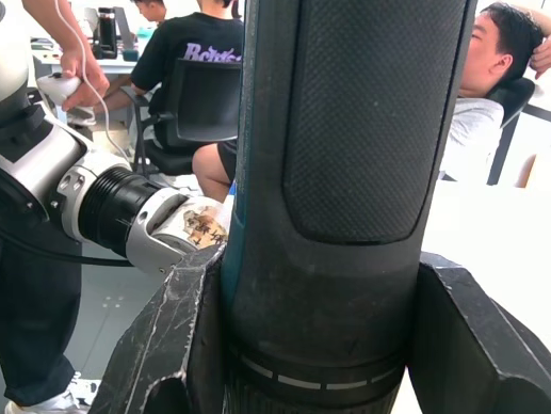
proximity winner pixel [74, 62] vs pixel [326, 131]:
Pixel [326, 131]
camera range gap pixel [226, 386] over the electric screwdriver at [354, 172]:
0.020 meters
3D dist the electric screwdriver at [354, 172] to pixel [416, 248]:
0.020 meters
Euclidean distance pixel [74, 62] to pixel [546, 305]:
0.766 meters
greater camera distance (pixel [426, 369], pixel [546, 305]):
Pixel [546, 305]
